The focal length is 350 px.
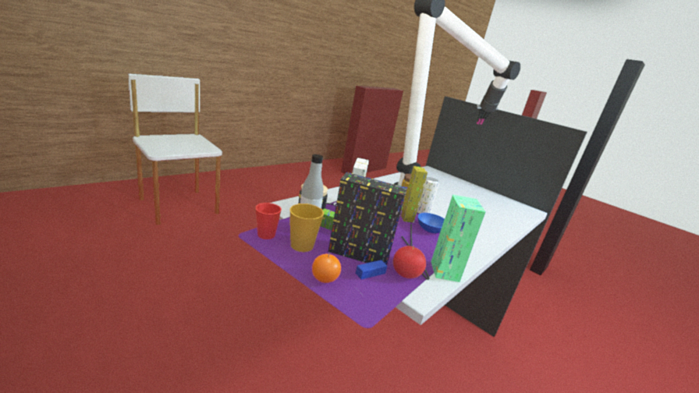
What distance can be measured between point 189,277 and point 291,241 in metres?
1.157

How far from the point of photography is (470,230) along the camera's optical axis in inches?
33.27

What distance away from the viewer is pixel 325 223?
103.9 centimetres

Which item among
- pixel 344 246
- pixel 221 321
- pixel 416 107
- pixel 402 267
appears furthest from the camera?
pixel 221 321

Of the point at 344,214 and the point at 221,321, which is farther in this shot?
the point at 221,321

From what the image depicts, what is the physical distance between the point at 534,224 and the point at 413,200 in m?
0.579

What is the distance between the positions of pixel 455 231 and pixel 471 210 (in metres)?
0.067

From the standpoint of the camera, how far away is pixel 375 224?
86.6 cm

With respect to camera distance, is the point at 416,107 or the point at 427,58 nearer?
the point at 427,58

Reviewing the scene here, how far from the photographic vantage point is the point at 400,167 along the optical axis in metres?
1.371

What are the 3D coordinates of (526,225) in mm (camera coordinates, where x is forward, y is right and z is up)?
(1340, 688, -113)

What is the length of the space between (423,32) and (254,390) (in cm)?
140.8

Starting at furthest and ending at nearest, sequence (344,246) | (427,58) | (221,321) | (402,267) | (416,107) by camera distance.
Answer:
1. (221,321)
2. (416,107)
3. (427,58)
4. (344,246)
5. (402,267)

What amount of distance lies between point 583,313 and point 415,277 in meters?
1.854

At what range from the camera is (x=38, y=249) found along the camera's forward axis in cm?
179.9

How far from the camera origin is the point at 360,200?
85.3cm

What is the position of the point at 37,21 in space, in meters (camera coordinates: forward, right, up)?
(2.019, -1.826, 1.024)

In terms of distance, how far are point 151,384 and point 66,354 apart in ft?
1.184

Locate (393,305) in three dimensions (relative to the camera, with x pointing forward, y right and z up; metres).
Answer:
(0.779, 0.099, -0.245)

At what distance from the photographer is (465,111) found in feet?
5.472

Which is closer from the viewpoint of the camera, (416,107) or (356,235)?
(356,235)

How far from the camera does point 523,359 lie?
5.517 feet

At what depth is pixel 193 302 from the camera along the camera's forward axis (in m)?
1.649
